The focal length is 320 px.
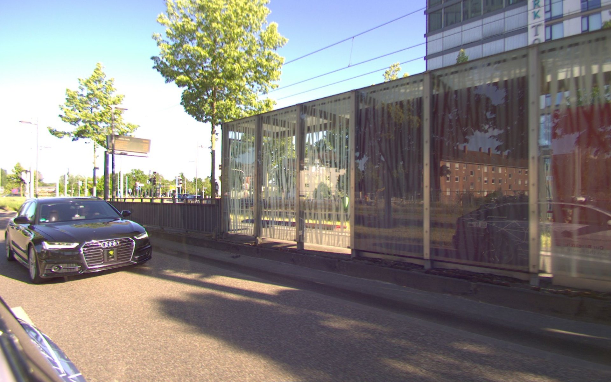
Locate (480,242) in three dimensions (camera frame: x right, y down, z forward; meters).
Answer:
(2.31, 0.65, 4.07)

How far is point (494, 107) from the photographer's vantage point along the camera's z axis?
157 inches

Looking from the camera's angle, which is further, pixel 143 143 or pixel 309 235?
pixel 143 143

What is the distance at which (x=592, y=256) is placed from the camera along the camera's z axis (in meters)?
3.37

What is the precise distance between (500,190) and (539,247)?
0.75 meters

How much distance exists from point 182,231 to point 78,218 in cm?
266

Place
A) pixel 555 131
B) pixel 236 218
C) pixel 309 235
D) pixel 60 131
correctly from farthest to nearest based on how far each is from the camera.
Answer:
pixel 60 131
pixel 309 235
pixel 236 218
pixel 555 131

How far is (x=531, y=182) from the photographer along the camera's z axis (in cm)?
359

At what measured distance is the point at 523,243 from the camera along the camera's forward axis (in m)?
3.75

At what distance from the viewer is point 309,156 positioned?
580cm

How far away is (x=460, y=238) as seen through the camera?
13.7 feet

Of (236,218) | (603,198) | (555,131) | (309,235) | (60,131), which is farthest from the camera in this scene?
(60,131)

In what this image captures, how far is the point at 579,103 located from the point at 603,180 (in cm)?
83

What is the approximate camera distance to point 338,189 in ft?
17.6

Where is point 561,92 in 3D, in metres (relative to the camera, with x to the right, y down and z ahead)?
(2.90, -1.05, 3.53)

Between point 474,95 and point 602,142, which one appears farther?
point 474,95

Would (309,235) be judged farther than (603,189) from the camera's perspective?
Yes

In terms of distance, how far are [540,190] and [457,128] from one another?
1229 mm

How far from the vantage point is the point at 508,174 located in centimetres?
386

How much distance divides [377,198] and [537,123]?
2210 mm

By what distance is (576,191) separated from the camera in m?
3.48

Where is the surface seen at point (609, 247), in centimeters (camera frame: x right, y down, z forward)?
(318, 57, 327)

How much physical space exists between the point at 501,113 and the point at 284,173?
3.67 meters
